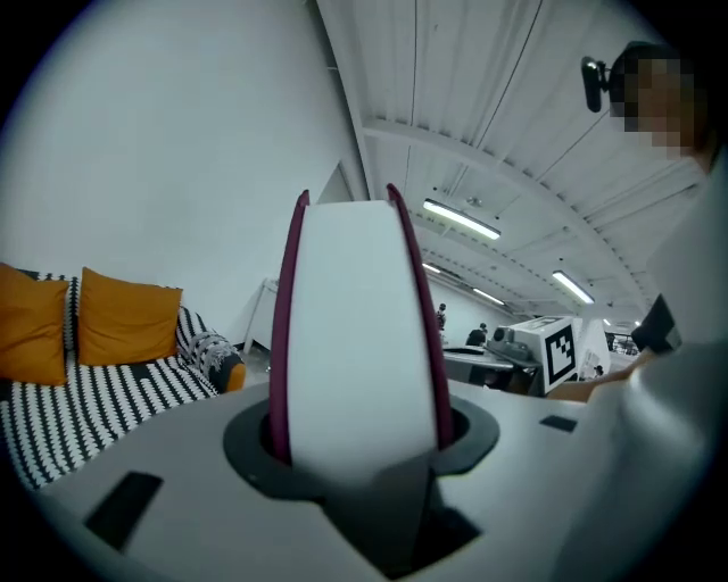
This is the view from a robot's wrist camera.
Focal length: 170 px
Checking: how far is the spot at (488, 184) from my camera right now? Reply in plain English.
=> The distance from the camera to the spot at (488, 184) is 1.59 m.
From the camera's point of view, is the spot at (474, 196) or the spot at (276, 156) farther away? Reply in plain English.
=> Given the spot at (276, 156) and the spot at (474, 196), the farther one from the lens is the spot at (474, 196).
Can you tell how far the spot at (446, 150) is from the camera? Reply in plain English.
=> The z-distance from the camera to the spot at (446, 150) is 1.30 m.
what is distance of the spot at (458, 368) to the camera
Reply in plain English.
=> The spot at (458, 368) is at a depth of 0.15 m.
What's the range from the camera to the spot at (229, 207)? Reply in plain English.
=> The estimated depth of the spot at (229, 207) from the camera is 0.90 m.
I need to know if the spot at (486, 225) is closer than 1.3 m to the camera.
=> Nope.
